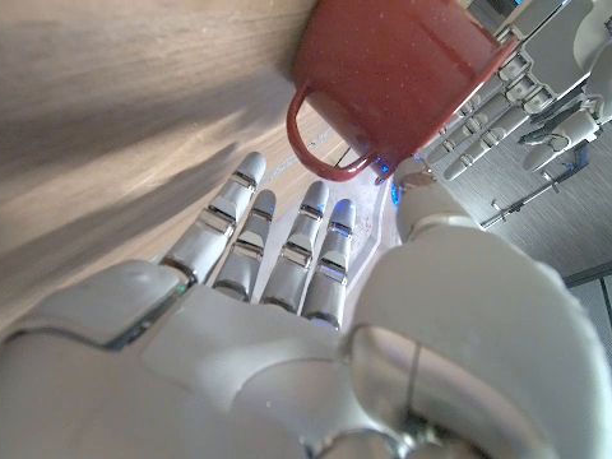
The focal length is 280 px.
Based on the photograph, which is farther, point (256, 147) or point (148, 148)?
point (256, 147)

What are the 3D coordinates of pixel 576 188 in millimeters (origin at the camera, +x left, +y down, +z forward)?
(-1637, -229, 1815)

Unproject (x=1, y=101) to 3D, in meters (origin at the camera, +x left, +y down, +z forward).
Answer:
(0.065, -0.025, 0.058)

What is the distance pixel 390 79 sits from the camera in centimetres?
13.5

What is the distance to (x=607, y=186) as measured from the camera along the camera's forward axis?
174.7 cm

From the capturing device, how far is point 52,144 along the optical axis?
0.07 meters

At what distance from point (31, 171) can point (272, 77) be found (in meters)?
0.11

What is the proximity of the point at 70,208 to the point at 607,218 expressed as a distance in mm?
2569

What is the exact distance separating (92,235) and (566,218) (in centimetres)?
252.3

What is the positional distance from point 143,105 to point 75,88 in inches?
0.89

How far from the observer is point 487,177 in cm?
202.2

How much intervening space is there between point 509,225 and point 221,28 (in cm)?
247.8

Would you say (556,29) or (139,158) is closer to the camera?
(139,158)

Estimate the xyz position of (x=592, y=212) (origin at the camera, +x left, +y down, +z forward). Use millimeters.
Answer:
(-1753, -94, 1840)

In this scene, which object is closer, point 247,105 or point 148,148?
point 148,148

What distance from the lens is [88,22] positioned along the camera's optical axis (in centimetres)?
6.2

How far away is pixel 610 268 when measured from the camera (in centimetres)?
190.6

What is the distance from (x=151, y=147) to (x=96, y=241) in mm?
49

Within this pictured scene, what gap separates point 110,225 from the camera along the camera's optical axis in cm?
12.1

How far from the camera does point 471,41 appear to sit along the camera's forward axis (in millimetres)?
120

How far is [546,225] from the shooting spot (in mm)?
1988

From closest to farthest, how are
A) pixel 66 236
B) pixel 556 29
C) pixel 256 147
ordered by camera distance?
pixel 66 236, pixel 256 147, pixel 556 29

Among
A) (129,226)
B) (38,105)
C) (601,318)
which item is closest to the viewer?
(38,105)
